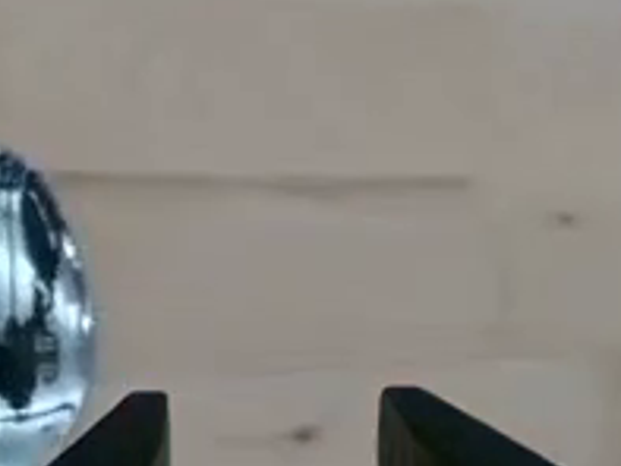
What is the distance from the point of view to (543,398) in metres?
0.27

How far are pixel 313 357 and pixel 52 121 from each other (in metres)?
0.08

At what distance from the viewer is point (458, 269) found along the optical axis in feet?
0.87

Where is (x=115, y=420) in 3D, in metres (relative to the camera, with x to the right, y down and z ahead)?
(-0.019, 0.018, 0.097)

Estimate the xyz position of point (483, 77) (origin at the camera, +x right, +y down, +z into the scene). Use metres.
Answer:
(0.046, -0.043, 0.288)

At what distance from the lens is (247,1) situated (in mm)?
260

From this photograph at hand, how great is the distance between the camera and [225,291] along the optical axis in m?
0.23

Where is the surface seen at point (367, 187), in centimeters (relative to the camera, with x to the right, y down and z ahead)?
(1.3, -1.1, 26.0)

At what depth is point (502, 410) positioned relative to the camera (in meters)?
0.26

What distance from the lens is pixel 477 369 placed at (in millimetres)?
259

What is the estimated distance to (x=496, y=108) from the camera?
28.7 centimetres

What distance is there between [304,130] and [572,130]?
0.08m

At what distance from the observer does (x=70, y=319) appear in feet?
0.67

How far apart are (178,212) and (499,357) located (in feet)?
0.30

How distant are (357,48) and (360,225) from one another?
0.05 metres

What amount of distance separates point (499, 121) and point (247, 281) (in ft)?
0.30

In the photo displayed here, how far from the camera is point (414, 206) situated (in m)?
0.27
